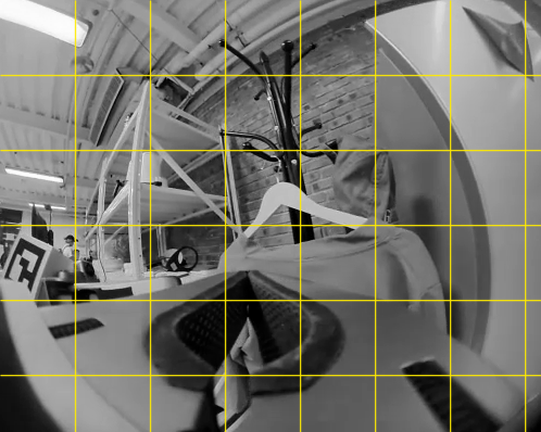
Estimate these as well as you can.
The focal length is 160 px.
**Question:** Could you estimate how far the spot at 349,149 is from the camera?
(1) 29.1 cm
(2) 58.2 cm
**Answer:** 1

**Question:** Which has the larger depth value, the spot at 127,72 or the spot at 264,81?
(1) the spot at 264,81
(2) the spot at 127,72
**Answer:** 2

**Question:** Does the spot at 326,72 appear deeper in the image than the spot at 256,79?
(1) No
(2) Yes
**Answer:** 1

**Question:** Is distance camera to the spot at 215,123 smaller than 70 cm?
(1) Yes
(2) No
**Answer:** 2

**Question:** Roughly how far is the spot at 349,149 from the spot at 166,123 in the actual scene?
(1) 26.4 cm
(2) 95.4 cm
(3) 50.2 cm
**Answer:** 2

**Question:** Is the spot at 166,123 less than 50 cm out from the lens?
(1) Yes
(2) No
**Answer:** 2

